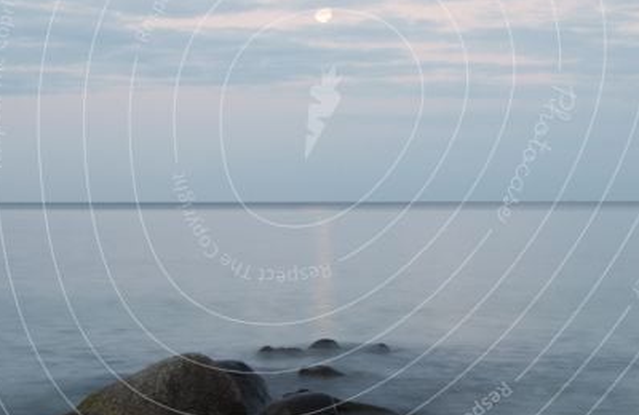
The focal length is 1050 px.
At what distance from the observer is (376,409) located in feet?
67.3

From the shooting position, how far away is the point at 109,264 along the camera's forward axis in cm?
6131

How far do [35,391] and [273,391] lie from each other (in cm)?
541

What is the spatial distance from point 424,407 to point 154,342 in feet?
38.4

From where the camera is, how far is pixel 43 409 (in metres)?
21.7

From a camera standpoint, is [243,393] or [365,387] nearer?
[243,393]

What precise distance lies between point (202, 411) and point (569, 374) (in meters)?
12.6

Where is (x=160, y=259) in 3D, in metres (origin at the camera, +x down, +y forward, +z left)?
(3.16, 64.68, 9.72)

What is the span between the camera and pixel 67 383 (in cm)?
2437

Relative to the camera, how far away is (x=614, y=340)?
3131cm

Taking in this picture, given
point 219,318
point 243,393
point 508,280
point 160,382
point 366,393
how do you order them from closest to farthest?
1. point 160,382
2. point 243,393
3. point 366,393
4. point 219,318
5. point 508,280

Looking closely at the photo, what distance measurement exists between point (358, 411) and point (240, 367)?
2.47m

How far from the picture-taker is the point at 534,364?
89.4 feet

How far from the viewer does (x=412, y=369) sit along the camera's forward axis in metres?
26.0

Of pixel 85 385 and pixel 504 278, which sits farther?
pixel 504 278

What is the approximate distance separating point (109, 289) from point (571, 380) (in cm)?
2481

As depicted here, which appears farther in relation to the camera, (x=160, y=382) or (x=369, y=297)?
(x=369, y=297)

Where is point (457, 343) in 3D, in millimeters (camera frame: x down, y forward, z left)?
(3901, 30376, -3955)

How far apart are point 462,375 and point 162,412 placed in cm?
1157

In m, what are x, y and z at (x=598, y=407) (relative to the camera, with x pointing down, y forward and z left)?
(4.16, 22.11, -5.79)

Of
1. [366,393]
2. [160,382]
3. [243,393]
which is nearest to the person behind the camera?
[160,382]

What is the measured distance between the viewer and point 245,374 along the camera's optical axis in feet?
62.7

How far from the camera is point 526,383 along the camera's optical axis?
2467 centimetres
